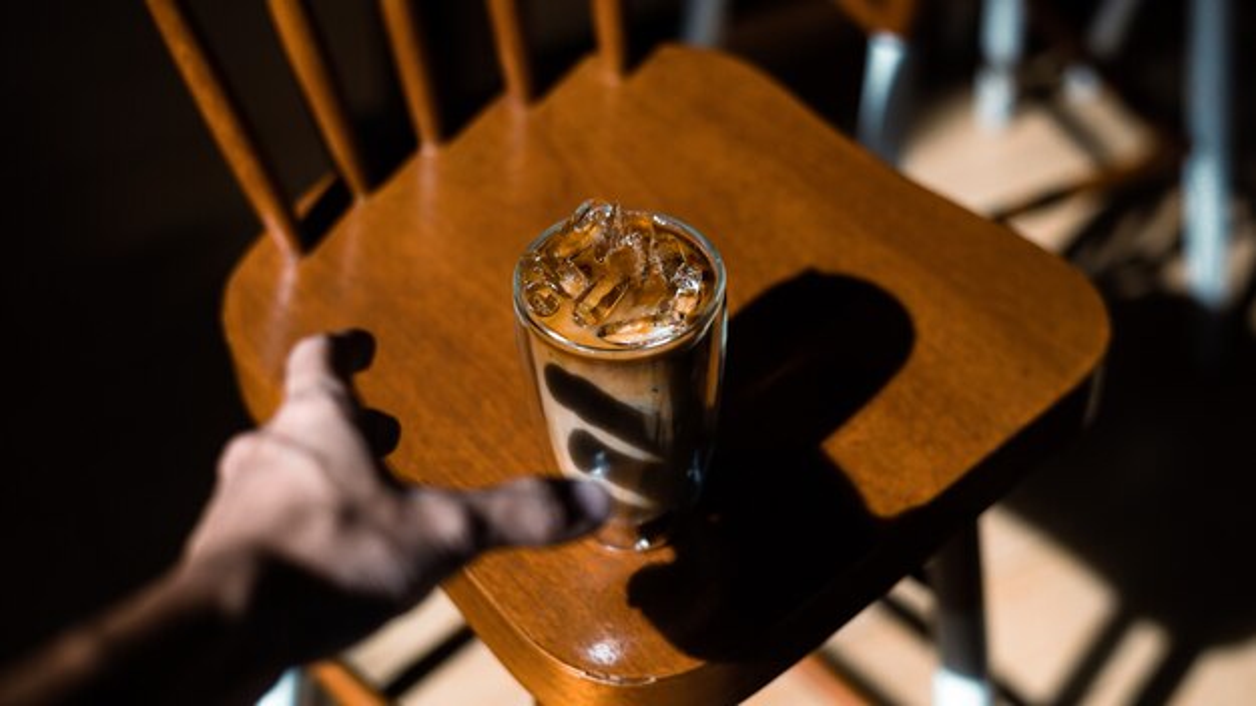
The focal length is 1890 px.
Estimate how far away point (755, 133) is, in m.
0.995
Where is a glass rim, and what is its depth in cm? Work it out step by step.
Pixel: (635, 349)
Opposite edges: (516, 313), (723, 285)
Apparent span = √((723 − 516)² + (313 − 285)²) = 209 px
Real span ≈ 8.0 cm
Depth = focal length × real span / apparent span = 1890 × 8.0 / 209 = 72.3 cm
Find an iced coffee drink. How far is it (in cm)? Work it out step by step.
Pixel: (626, 358)
Opposite edges: (606, 205), (651, 546)
Apparent span = √((651 − 606)² + (546 − 205)²) = 344 px
Real span ≈ 13.5 cm
Depth = focal length × real span / apparent span = 1890 × 13.5 / 344 = 74.2 cm
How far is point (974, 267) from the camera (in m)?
0.914
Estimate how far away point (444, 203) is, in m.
0.965
